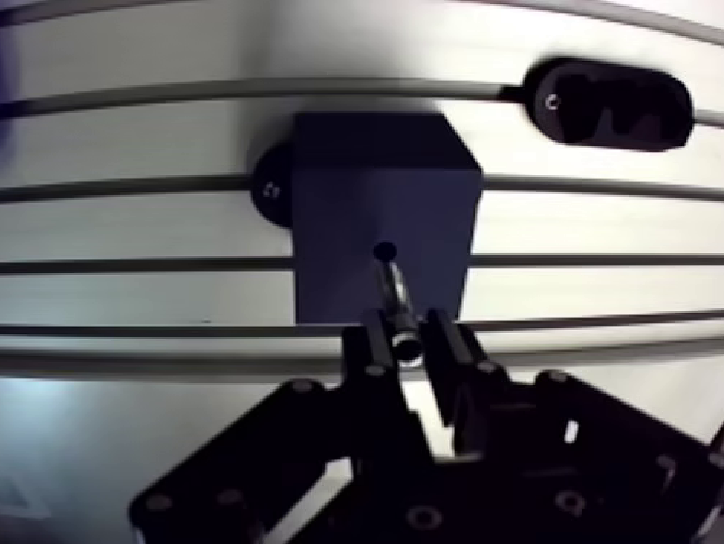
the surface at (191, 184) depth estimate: 11.1 inches
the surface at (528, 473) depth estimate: 3.7 inches
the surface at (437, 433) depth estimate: 15.3 inches
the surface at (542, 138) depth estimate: 11.0 inches
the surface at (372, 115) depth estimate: 10.2 inches
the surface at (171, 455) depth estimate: 15.0 inches
